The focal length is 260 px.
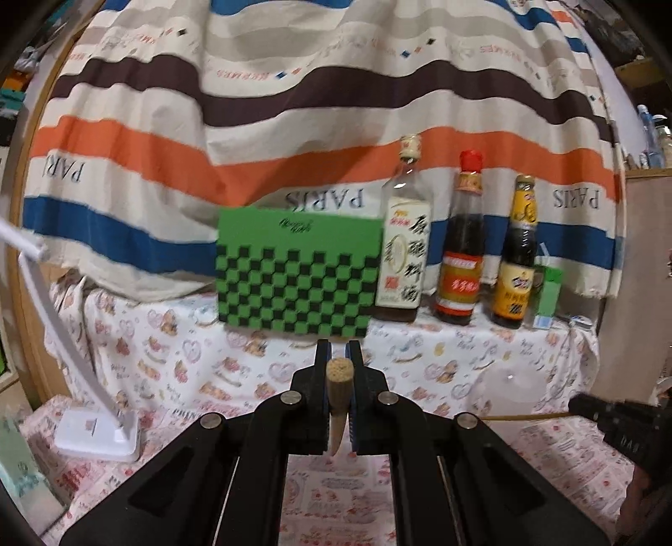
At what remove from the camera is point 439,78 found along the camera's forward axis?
0.938 ft

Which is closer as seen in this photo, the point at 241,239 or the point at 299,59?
the point at 241,239

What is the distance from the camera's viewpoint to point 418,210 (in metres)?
0.306

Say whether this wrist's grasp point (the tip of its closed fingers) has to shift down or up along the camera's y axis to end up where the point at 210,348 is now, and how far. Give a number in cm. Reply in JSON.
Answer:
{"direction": "down", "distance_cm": 5.3}

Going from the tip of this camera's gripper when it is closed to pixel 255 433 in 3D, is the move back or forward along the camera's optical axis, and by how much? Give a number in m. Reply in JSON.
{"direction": "back", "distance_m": 0.073}

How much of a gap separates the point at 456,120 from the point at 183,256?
0.460 metres

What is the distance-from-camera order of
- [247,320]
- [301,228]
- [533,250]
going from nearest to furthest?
[301,228], [247,320], [533,250]

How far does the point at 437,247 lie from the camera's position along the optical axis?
13.83 inches

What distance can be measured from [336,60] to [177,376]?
1.607 ft

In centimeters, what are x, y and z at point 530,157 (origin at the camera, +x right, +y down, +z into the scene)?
(33.4, -21.0, 30.8)

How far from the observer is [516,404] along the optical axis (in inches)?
9.24

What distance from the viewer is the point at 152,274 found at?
31.2 cm

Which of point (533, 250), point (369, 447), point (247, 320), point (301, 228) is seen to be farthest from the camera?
point (533, 250)

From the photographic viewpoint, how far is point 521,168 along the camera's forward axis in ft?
1.024

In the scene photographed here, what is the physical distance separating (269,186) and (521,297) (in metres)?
0.409

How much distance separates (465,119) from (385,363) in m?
0.403

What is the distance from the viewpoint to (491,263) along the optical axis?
1.172 ft

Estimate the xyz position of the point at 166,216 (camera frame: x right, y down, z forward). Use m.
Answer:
(-0.225, -0.085, 0.286)

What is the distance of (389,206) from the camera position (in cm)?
30.8

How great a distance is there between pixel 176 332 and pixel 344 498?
29.3cm

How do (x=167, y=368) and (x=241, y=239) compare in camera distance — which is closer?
(x=241, y=239)

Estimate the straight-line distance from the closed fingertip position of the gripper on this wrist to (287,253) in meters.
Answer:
0.152

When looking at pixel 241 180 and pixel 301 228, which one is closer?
pixel 301 228

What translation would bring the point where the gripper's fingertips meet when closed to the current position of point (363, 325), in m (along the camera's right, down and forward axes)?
(0.032, 0.015, 0.152)

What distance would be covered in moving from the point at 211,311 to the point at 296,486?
0.234m

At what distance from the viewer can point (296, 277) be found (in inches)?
10.49

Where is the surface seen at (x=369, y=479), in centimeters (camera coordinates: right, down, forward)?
(3.9, 22.2, 22.3)
